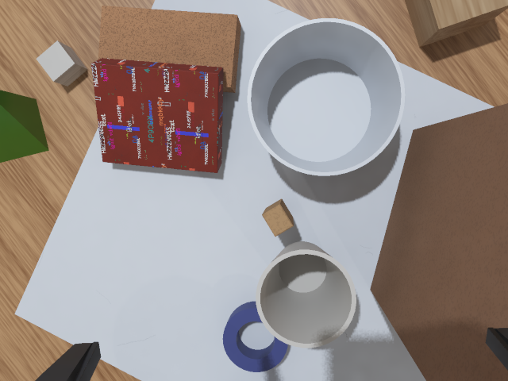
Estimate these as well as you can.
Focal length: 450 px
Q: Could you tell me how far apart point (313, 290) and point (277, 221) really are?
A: 8.7 cm
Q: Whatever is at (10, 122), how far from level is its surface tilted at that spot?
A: 57°
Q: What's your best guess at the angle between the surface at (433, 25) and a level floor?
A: 89°
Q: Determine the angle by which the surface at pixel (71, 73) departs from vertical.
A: 0°
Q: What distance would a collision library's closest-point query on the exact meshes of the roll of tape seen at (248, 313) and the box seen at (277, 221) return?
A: 6.7 cm
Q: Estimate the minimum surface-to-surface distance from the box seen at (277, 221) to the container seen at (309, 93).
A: 2.9 cm
